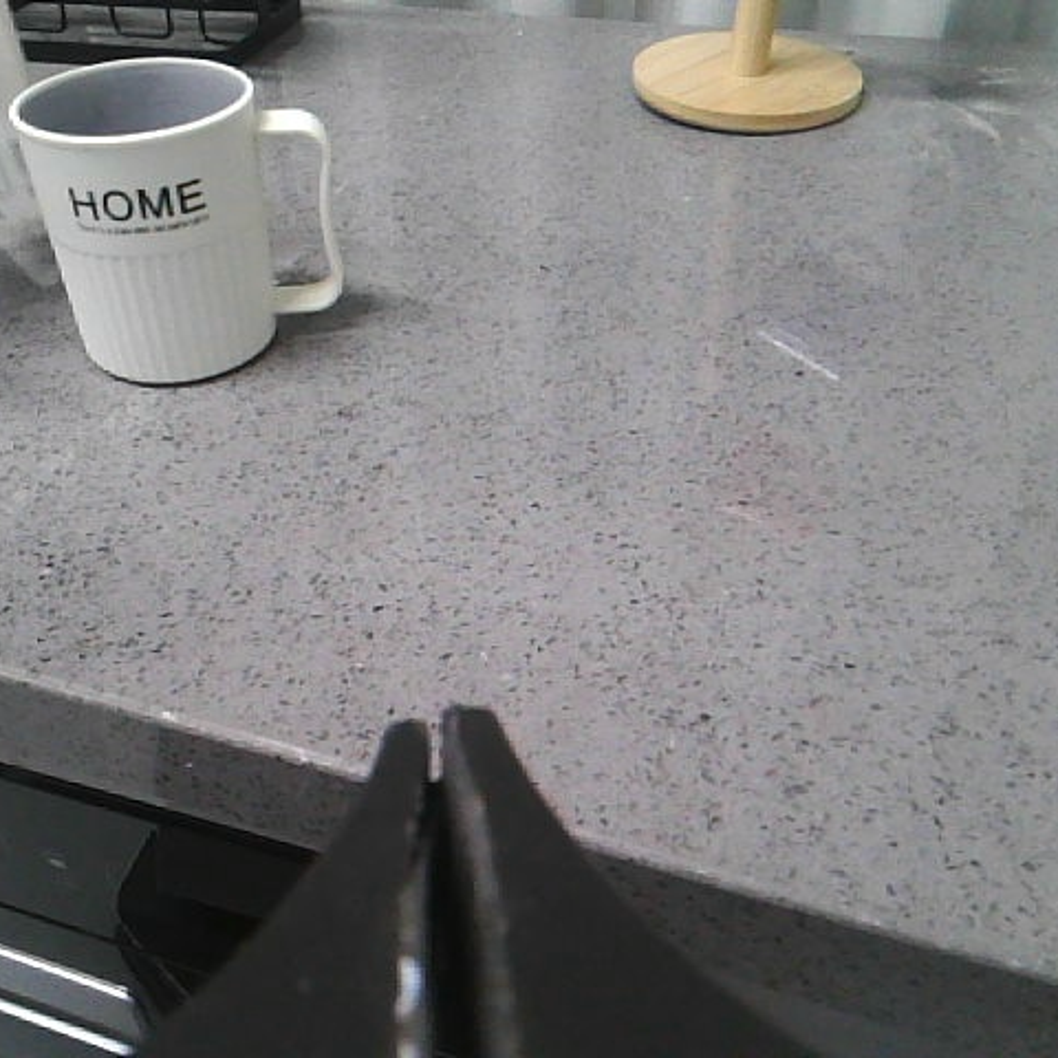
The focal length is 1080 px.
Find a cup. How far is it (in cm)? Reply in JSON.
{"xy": [137, 144], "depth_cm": 34.6}
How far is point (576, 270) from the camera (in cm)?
46.8
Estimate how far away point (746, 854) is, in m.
0.249
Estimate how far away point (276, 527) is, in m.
0.343
